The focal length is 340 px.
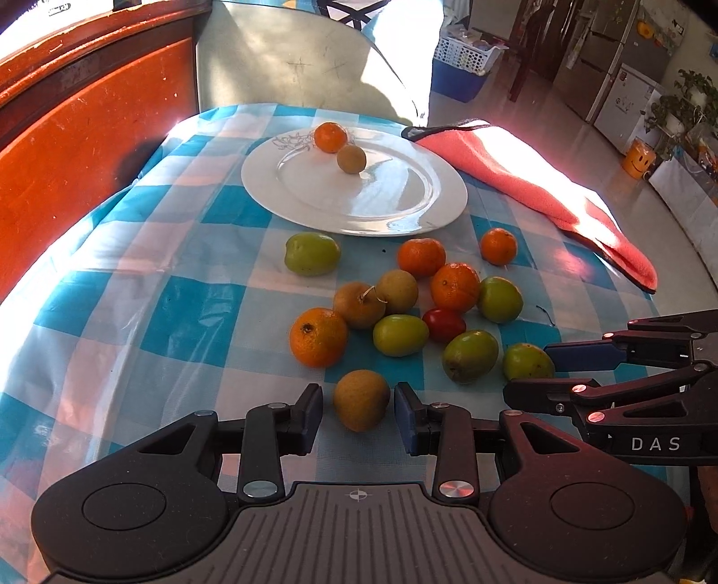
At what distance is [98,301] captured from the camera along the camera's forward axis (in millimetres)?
179

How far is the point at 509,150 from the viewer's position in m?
0.331

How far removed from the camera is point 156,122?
285 mm

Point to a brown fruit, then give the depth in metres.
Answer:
(351, 158), 0.282 metres

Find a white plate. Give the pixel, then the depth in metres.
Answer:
(382, 197), 0.275 metres

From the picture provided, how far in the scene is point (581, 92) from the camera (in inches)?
81.69

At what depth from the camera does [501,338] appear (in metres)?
0.208

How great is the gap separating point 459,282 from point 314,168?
182mm

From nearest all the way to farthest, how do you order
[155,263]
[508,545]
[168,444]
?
[508,545] < [168,444] < [155,263]

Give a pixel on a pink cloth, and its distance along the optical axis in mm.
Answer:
(515, 175), 313 mm

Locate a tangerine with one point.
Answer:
(330, 136)

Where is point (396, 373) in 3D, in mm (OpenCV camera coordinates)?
(21, 35, 185)

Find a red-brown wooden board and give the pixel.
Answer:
(90,134)

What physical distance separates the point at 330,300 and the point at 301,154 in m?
0.182

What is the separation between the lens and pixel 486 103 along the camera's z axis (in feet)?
5.139

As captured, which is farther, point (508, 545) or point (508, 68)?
point (508, 68)

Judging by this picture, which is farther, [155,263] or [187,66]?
[187,66]

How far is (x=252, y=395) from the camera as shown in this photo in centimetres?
16.6

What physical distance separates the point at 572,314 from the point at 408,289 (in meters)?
0.152

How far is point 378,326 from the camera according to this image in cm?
18.3

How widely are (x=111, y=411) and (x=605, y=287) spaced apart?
409 millimetres

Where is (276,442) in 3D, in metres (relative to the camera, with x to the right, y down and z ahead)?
(-0.022, 0.034, 0.080)
